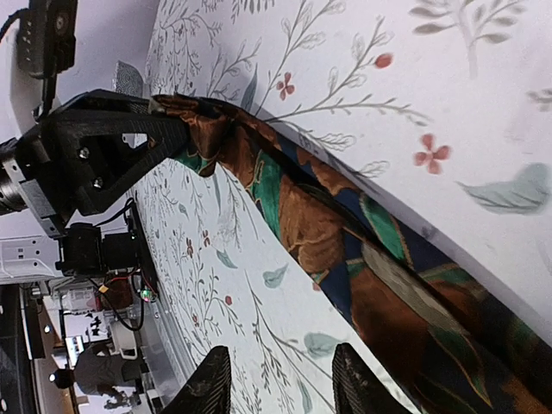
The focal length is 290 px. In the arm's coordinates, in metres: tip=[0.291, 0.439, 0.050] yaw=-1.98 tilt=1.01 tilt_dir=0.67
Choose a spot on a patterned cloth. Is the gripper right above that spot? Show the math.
Patterned cloth: at (453, 345)
Where the gripper would land: (349, 326)
Offset right in the picture ≈ 0.047 m
Offset up in the picture ≈ 0.009 m (measured in the arm's xy plane; from this camera angle, the point appears below the landing spot)
Picture right, in the arm's axes = (cos(yaw), sin(yaw)) = (cos(-1.98), sin(-1.98)) = (-0.398, -0.917)
Picture up, in the arm's axes = (-sin(yaw), cos(yaw)) = (0.917, -0.398)
Move = offset right × picture right + offset up × picture up = 0.047 × (-0.398, -0.917) + 0.009 × (0.917, -0.398) = (-0.010, -0.047) m
New position = tip + move = (0.291, 0.439) + (-0.010, -0.047) = (0.281, 0.392) m
Distance to move = √((-0.010)² + (-0.047)²) = 0.048 m
Lined up (within 0.02 m)? 0.048 ≥ 0.02, so no
